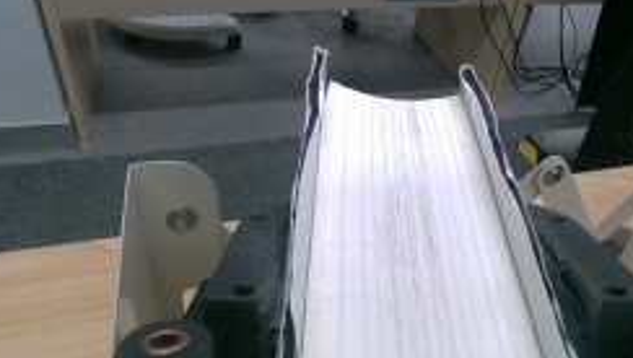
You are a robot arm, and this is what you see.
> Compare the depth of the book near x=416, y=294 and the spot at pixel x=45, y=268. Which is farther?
the spot at pixel x=45, y=268
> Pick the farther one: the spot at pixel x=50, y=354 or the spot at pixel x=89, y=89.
the spot at pixel x=89, y=89
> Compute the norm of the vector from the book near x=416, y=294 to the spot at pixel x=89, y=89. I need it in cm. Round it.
176cm
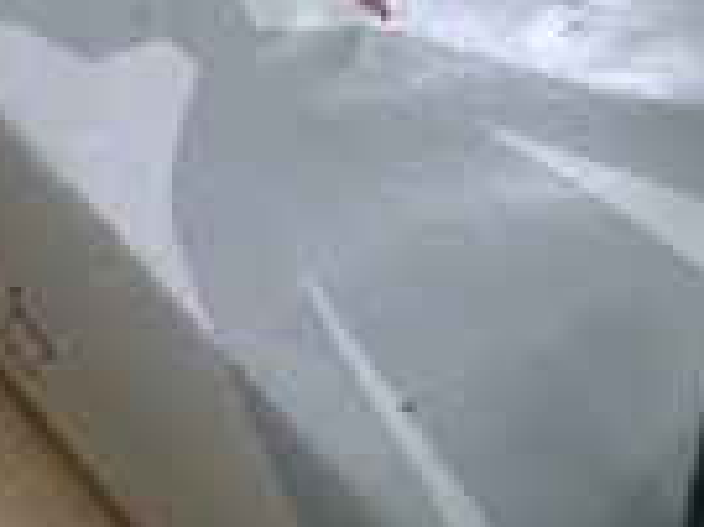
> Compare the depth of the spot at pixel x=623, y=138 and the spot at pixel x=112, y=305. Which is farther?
the spot at pixel x=623, y=138
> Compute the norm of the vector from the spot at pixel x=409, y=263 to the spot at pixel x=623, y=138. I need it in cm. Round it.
3cm
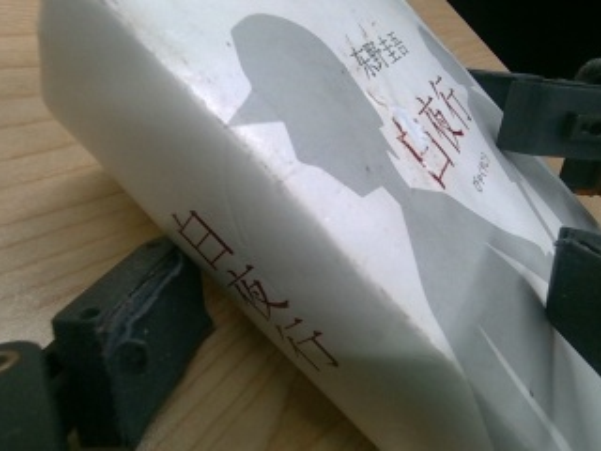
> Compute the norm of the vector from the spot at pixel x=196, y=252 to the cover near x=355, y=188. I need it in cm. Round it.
3cm
